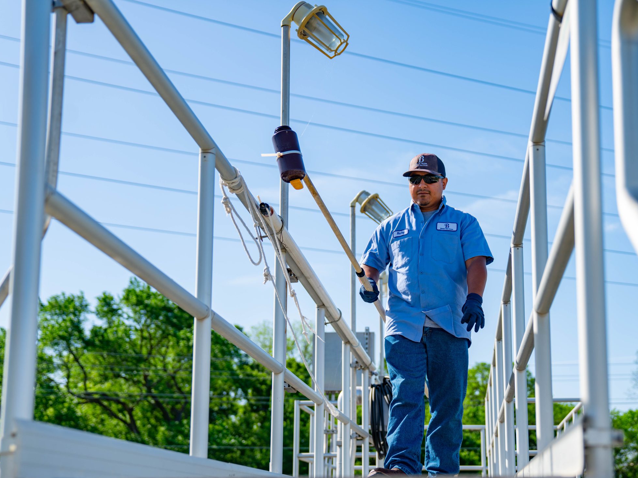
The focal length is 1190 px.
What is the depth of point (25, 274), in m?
3.38
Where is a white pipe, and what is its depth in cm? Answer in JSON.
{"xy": [167, 287], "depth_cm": 401.6}
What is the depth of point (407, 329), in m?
5.85
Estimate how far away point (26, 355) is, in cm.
336.2
